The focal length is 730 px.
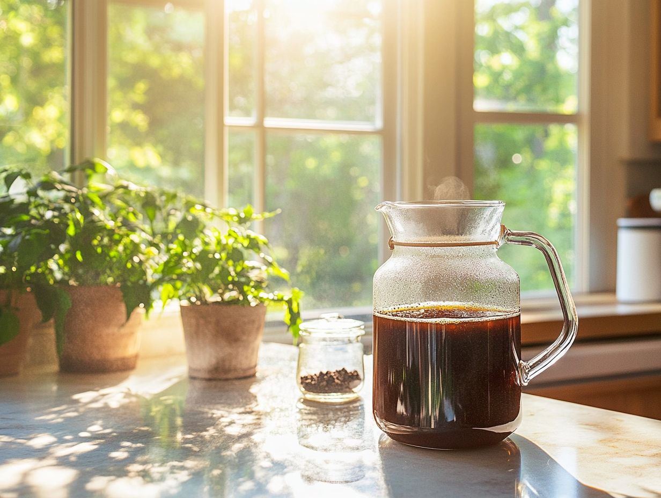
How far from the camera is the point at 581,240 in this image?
230 centimetres

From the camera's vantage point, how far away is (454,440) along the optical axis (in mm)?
830

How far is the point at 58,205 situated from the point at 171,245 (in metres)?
0.22

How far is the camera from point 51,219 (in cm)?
122

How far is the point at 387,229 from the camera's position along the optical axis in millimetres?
1991

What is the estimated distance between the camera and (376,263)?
79.0 inches

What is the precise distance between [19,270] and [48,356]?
251 millimetres

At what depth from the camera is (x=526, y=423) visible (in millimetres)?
975

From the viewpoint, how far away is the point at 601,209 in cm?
229

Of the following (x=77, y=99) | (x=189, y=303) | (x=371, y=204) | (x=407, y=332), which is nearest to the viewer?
(x=407, y=332)

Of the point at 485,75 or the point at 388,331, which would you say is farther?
the point at 485,75

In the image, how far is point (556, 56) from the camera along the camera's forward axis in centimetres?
226

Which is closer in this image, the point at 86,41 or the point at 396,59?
the point at 86,41

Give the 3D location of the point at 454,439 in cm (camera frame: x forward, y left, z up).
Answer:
(83, -14, -22)

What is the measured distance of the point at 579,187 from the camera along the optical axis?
2291 mm

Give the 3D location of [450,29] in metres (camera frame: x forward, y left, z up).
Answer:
(2.00, -0.33, 0.60)

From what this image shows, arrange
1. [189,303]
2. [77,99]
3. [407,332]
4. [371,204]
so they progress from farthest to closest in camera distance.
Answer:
[371,204], [77,99], [189,303], [407,332]

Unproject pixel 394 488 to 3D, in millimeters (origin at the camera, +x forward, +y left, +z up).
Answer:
(723, -63, -237)

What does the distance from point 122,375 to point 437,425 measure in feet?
2.26

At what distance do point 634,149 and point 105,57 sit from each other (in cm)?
158

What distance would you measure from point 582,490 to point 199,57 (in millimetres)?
1328

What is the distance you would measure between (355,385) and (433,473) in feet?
1.19

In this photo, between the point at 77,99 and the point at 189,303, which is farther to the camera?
the point at 77,99
